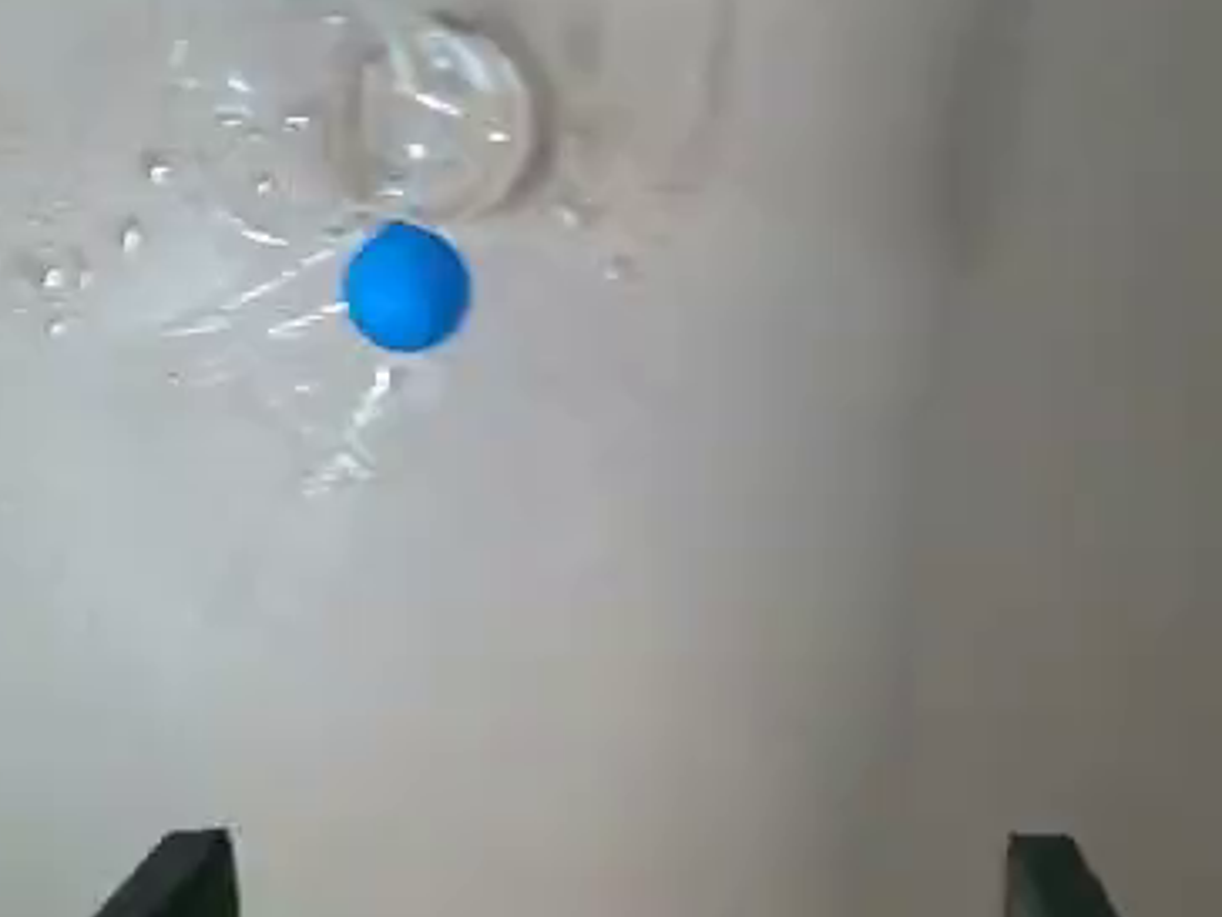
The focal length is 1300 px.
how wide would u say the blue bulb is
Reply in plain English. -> Something like 3.2 centimeters.
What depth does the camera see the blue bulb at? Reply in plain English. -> Close to 33.9 centimeters.
